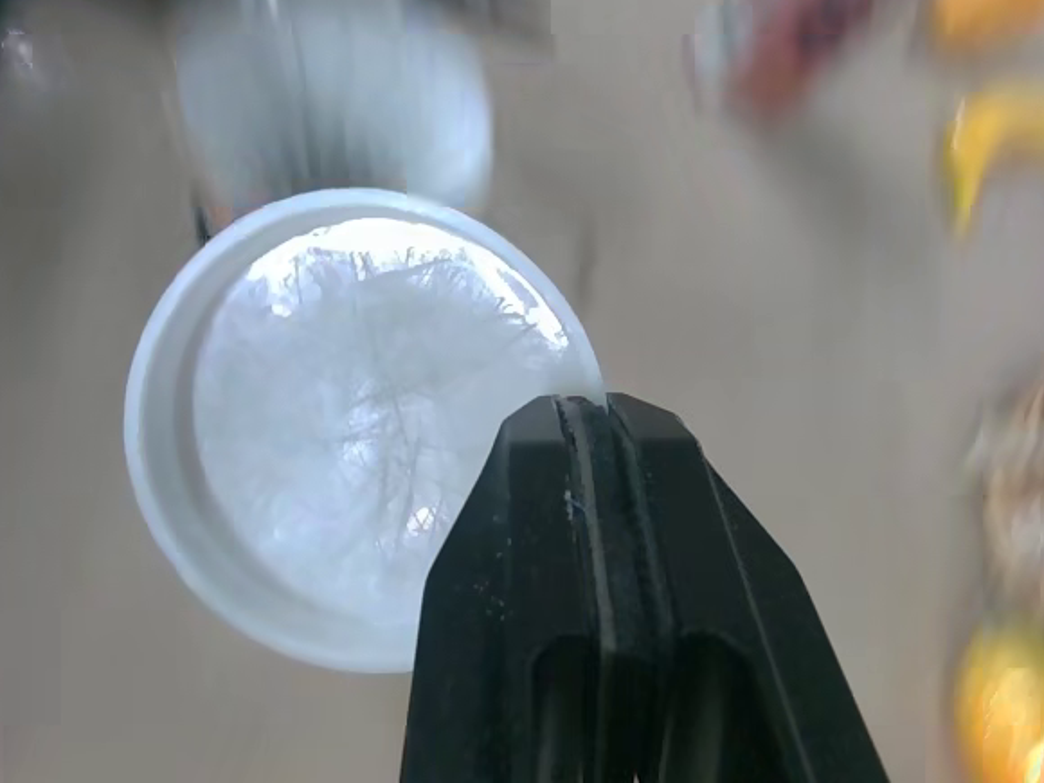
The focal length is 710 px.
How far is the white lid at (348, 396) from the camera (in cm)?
10.2
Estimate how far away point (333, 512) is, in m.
0.111
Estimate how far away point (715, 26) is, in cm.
36.7
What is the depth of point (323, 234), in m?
0.108
